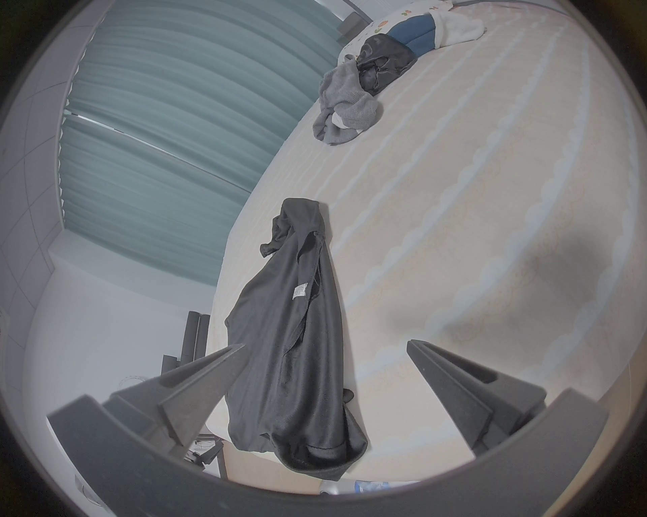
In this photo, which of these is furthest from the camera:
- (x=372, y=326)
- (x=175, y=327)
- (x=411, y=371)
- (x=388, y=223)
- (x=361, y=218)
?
(x=175, y=327)

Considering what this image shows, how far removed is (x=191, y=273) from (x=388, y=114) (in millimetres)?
2737

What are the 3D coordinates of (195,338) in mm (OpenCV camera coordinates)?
(-1599, 1002, 1779)

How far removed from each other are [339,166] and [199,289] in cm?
269.0

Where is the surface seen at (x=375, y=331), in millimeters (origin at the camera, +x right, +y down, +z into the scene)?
(51, 70, 159)

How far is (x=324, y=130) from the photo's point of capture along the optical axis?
1.372 feet

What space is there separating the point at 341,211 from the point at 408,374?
0.23 meters

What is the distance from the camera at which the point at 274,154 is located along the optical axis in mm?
1361

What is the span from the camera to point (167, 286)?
185.9 cm

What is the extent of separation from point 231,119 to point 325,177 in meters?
1.39

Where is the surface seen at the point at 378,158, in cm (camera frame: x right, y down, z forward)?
(8.5, -15.3, 23.6)

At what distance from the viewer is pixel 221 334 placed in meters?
0.59

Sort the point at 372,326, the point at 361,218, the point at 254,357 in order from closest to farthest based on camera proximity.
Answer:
the point at 372,326 < the point at 361,218 < the point at 254,357

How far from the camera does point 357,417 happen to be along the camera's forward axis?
13.4 cm

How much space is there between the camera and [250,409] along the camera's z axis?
268 millimetres

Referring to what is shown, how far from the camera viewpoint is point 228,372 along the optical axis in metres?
0.07

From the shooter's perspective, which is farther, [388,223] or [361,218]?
[361,218]

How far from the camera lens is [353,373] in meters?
0.16

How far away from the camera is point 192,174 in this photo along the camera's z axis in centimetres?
126.8

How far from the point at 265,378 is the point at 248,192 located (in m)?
1.67

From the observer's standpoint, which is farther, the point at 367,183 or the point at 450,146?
the point at 367,183

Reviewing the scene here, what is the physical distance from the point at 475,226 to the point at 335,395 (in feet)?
0.67

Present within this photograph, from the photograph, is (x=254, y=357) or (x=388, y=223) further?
(x=254, y=357)
